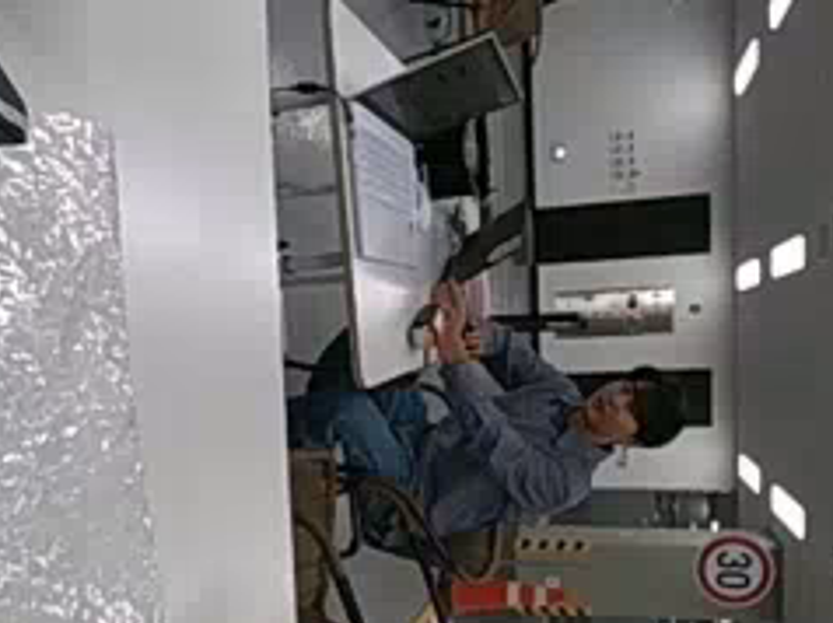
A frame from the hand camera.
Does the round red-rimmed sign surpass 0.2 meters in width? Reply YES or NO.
YES
